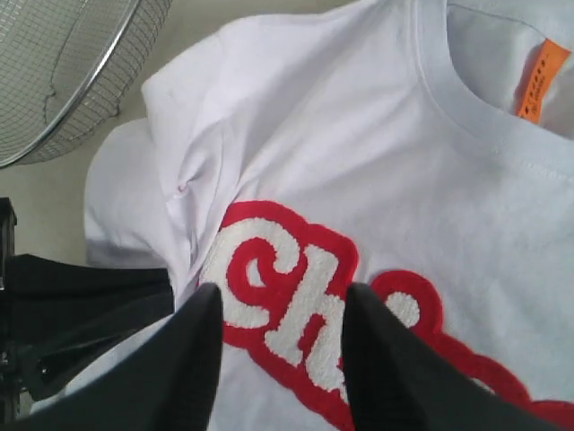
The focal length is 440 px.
Q1. If this photo were printed and then turned round through a full circle, which side would the small orange neck tag @ (x=552, y=56) be on, right or left? Answer in JSON.
A1. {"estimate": "right"}

Q2. If arms enter from the left and right edges of the photo and the nearer arm always does the grasp, should the left arm take the small orange neck tag @ (x=552, y=56)? Answer in JSON.
A2. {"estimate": "no"}

